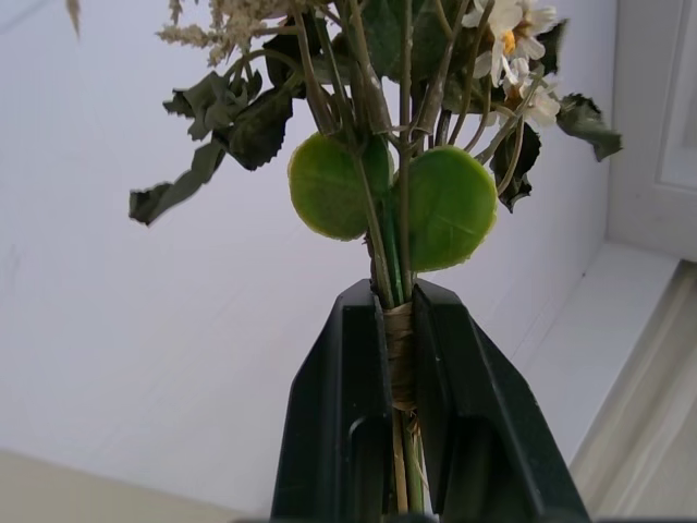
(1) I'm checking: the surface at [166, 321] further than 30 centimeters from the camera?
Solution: Yep.
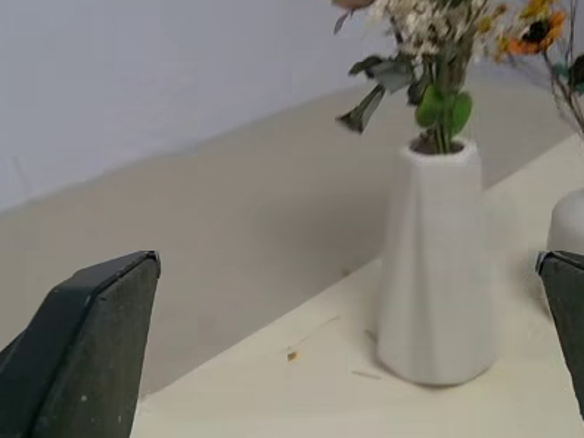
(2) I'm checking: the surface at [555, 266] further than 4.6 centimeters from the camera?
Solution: Yep.
